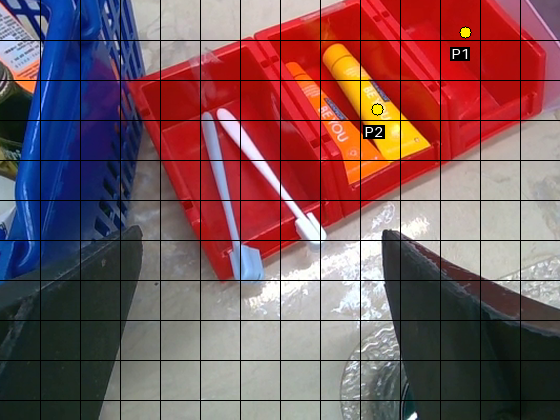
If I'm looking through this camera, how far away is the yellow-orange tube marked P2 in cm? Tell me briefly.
Estimated at 39 cm.
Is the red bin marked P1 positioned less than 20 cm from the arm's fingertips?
No.
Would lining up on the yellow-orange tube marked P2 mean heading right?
Yes.
